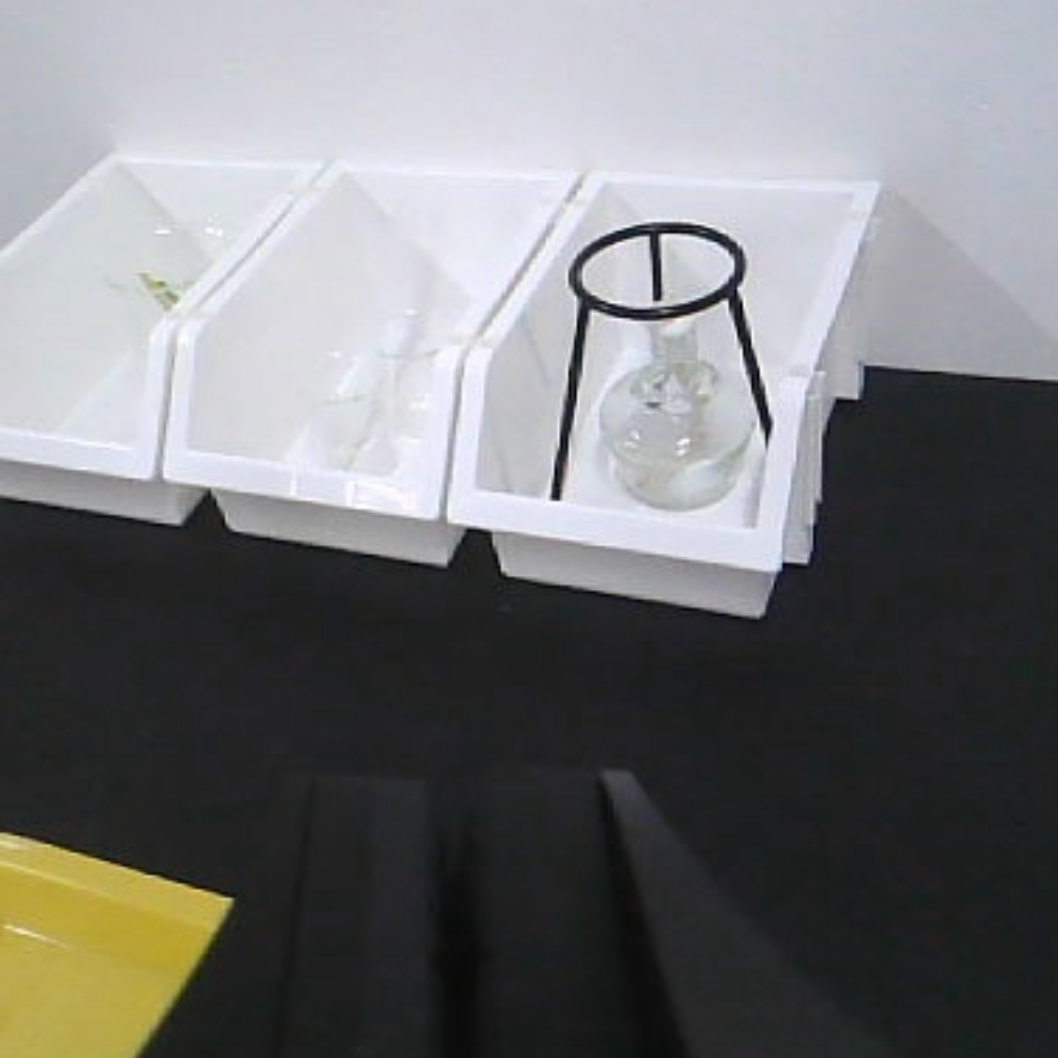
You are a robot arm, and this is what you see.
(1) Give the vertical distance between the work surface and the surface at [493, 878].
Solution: 382 mm
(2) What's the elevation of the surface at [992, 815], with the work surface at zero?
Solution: 0 mm
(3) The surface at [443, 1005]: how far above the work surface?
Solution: 389 mm
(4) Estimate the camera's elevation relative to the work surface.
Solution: 464 mm
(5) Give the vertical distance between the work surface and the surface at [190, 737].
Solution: 0 mm
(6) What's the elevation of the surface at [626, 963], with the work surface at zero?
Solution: 384 mm
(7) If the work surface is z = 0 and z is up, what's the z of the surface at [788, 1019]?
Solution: 388 mm
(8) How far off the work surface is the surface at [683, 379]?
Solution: 71 mm
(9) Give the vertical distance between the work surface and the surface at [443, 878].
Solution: 383 mm
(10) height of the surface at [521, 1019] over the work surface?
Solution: 387 mm
